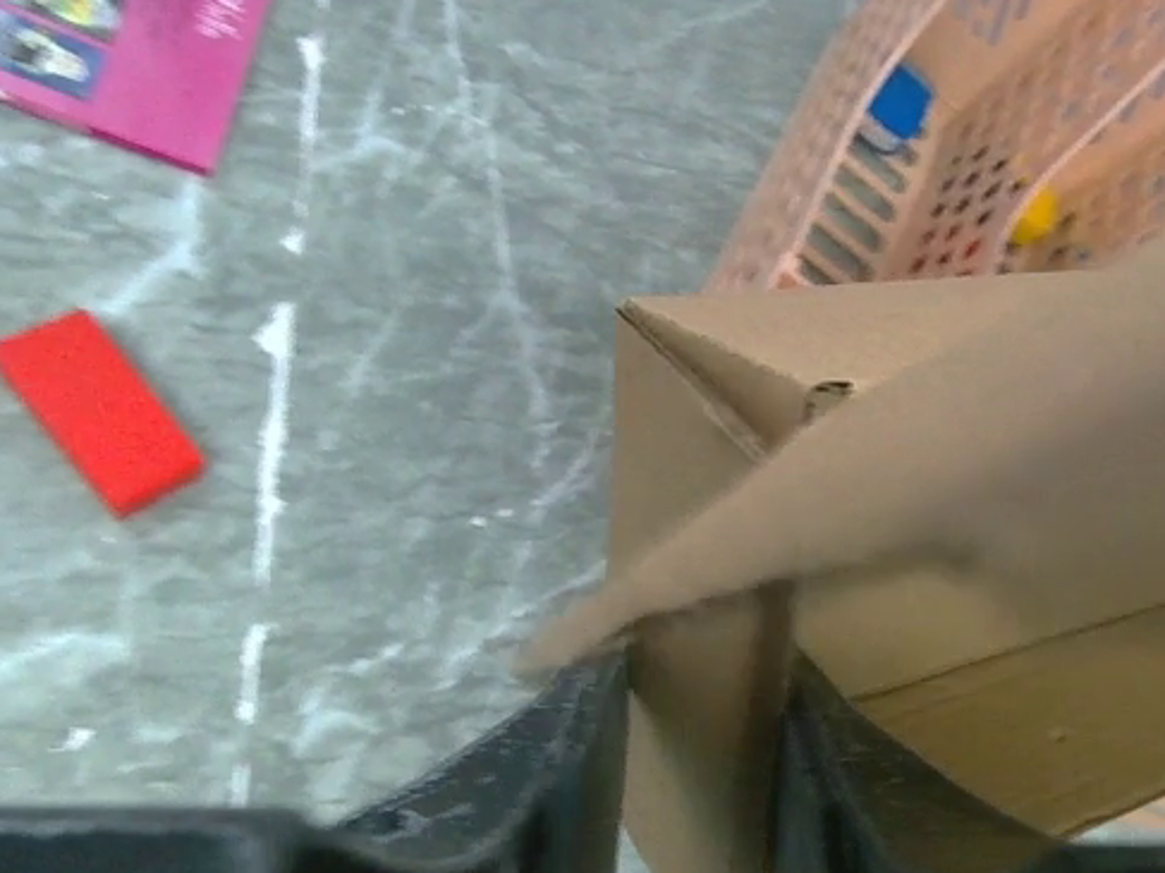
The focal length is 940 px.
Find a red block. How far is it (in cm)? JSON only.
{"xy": [65, 367], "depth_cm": 26.9}
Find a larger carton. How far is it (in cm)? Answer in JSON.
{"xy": [1027, 529], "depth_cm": 21.9}
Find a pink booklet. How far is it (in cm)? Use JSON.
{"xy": [132, 56], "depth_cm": 31.1}
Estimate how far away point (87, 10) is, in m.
0.31
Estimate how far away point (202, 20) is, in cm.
32.6
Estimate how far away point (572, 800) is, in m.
0.09
